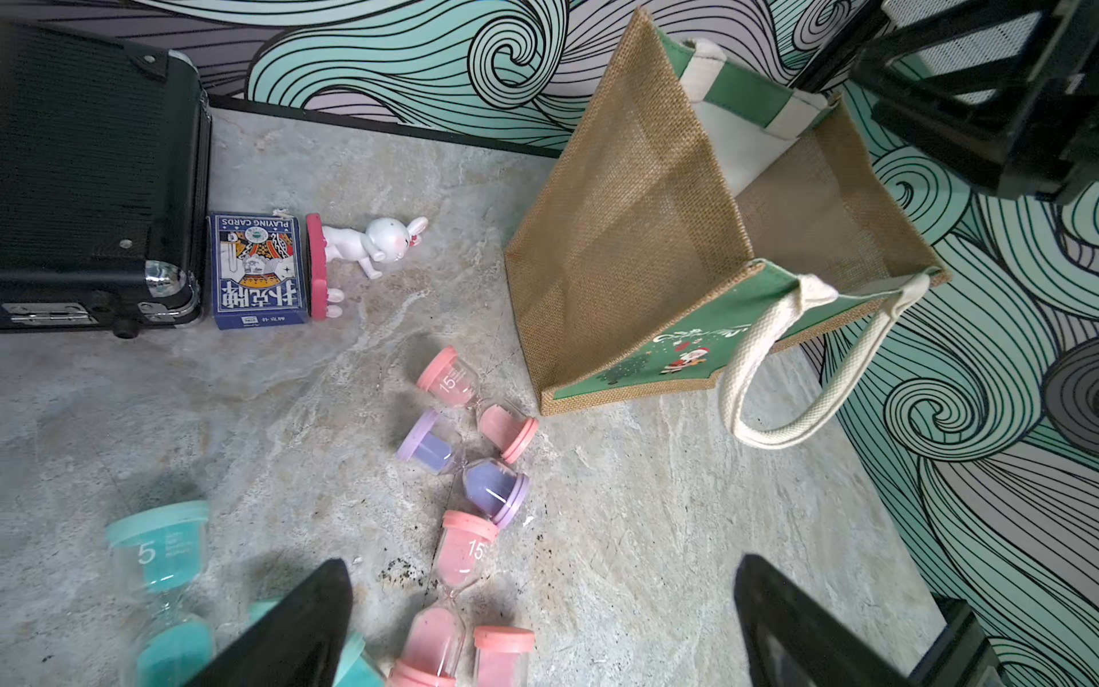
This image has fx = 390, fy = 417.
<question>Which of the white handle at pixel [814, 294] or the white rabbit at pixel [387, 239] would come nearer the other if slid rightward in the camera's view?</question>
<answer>The white rabbit.</answer>
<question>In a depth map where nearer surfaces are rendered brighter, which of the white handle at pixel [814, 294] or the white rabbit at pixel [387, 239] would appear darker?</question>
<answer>The white rabbit.</answer>
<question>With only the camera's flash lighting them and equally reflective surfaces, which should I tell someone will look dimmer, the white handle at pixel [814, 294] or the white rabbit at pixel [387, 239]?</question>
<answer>The white rabbit.</answer>
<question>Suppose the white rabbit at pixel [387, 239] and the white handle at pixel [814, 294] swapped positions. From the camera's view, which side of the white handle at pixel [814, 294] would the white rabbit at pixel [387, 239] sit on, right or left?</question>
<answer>Right.</answer>
